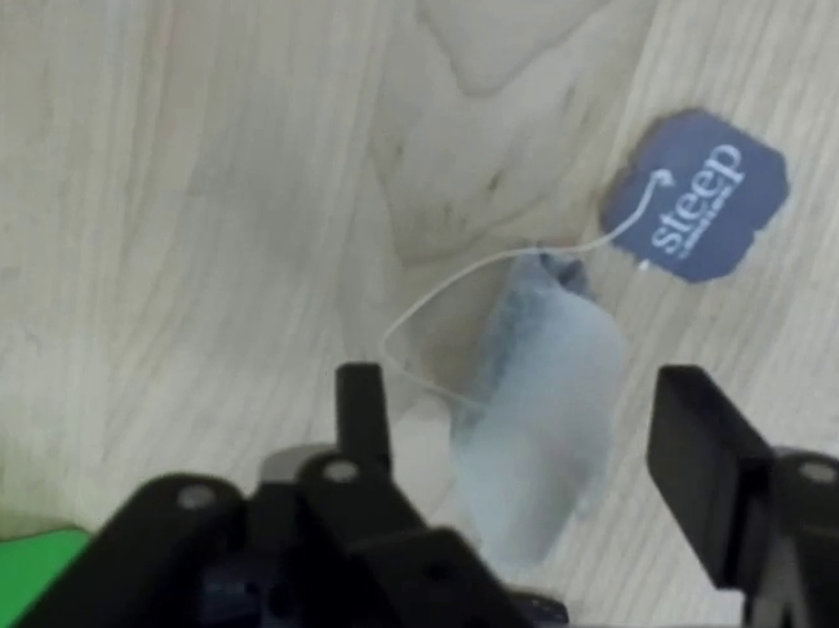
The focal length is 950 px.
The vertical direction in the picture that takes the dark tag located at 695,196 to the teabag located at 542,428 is down.
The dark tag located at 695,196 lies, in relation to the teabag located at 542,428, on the right side of it in the image.
